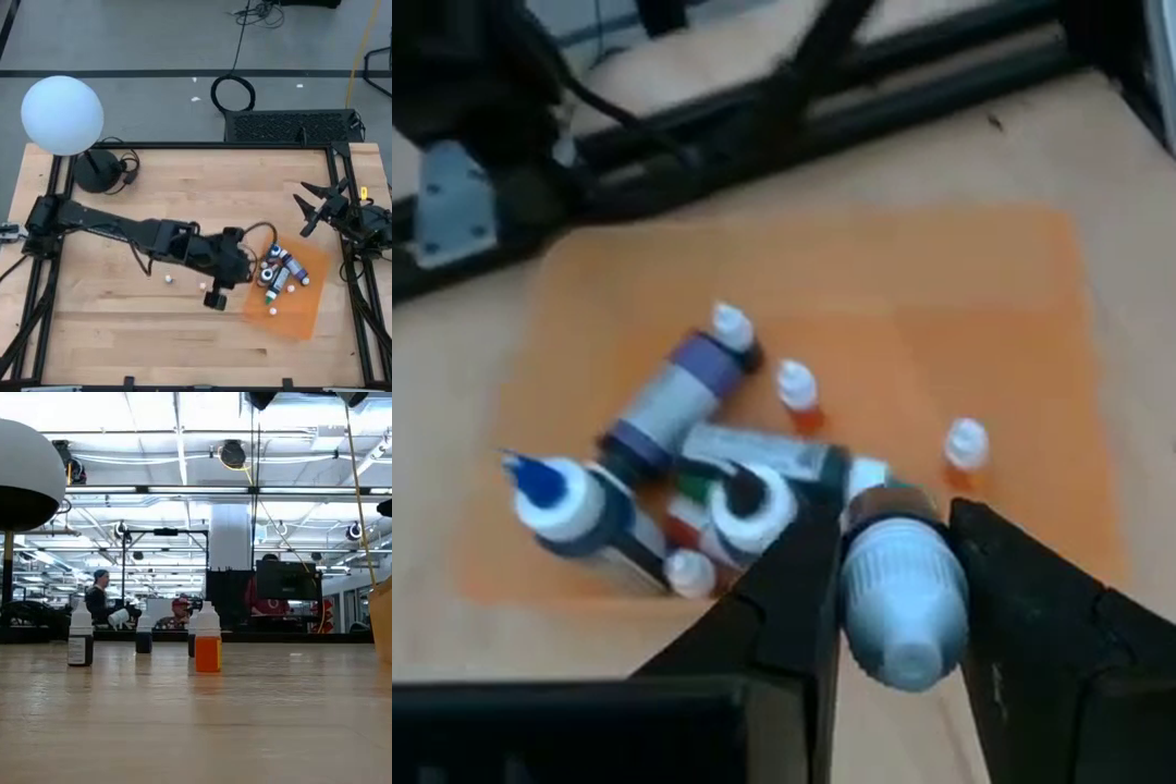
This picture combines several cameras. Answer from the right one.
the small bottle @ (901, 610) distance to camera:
80 millimeters
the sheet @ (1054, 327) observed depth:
353 millimeters
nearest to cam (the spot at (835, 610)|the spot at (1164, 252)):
the spot at (835, 610)
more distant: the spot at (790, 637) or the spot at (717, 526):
the spot at (717, 526)
